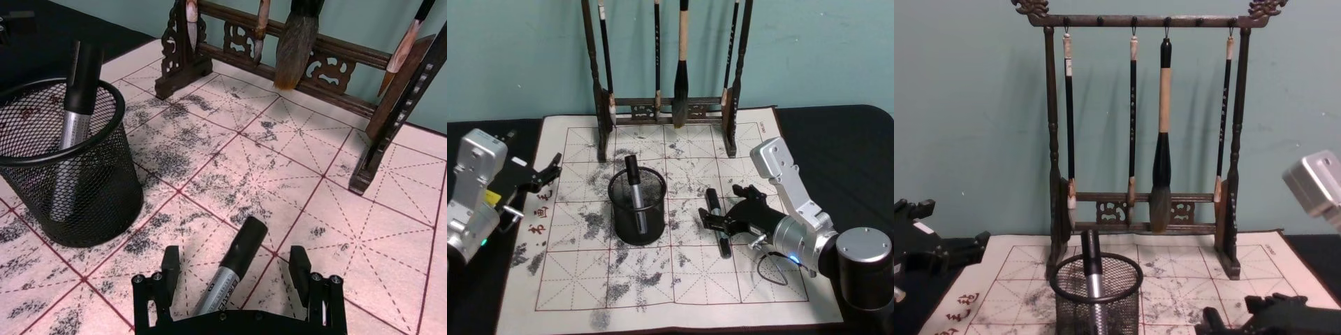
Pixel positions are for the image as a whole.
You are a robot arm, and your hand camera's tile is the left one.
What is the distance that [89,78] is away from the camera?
17.9cm

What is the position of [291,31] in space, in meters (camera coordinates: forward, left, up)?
(0.225, -0.056, 0.114)

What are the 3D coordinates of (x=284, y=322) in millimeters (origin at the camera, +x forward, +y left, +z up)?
(108, -24, -61)

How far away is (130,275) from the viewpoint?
196 millimetres

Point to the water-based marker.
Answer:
(244, 243)

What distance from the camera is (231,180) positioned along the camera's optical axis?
0.856ft

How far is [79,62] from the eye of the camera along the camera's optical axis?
17.4cm

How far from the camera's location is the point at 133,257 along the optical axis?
0.206 m

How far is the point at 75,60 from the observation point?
6.85 inches

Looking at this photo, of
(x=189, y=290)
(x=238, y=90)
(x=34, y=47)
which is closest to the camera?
(x=189, y=290)

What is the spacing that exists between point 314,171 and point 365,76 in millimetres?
157

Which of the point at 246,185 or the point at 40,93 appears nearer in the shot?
the point at 40,93

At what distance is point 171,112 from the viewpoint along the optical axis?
331mm

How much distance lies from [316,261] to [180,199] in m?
0.122

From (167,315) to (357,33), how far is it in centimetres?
34.8

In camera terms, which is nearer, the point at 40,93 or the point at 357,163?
the point at 40,93

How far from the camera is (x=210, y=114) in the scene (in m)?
0.330

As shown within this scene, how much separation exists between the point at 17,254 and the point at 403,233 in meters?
0.304
